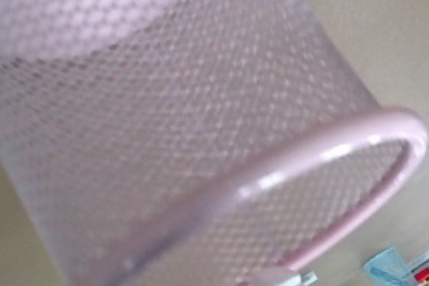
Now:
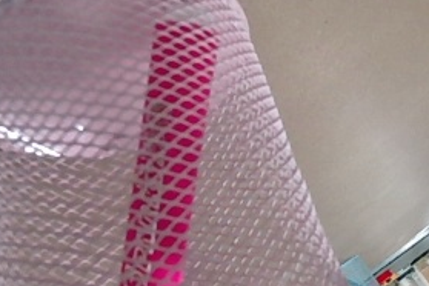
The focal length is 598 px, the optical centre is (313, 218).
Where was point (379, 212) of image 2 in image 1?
[414, 200]
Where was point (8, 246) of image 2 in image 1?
moved
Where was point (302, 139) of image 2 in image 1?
hidden
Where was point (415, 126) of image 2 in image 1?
out of view
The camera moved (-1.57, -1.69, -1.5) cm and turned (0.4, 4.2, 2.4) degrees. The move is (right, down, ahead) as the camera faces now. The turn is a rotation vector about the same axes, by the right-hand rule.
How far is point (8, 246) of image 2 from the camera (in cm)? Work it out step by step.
Match in image 1: it moved, so can't triangulate
Depth ~ 12.6 cm
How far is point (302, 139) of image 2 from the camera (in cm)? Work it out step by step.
Match in image 1: hidden, so can't triangulate
Depth ~ 36.2 cm
